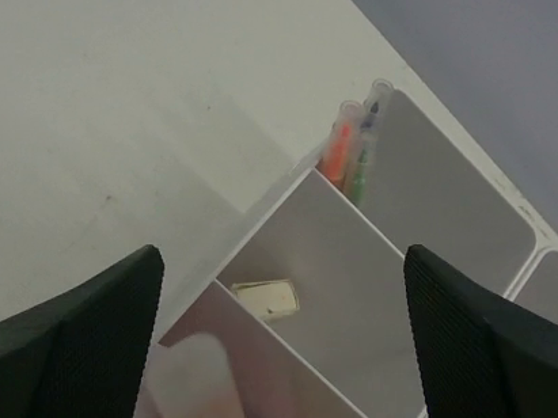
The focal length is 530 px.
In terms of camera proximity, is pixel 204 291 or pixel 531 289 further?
pixel 531 289

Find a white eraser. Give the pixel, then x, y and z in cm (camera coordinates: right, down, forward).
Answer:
[266,299], at (-0.5, 3.9, 23.2)

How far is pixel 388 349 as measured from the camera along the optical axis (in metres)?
0.237

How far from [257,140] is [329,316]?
142mm

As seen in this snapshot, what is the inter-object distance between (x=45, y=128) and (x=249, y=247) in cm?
12.6

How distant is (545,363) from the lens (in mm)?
72

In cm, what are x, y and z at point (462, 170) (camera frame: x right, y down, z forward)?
(7.7, -1.6, 21.8)

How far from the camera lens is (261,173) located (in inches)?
13.18

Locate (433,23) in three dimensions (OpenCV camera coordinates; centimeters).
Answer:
(14.3, -17.2, 47.9)

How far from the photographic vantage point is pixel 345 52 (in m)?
0.437

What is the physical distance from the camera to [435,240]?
0.789 ft

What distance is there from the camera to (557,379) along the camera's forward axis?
0.210 ft

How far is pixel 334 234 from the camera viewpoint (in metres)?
0.211

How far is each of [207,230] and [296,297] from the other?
7.9 cm

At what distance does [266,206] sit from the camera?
20.2cm

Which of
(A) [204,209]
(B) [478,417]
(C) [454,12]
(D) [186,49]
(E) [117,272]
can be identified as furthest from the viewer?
(C) [454,12]

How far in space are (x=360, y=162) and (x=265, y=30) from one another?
9.15 inches

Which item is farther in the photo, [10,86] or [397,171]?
[10,86]
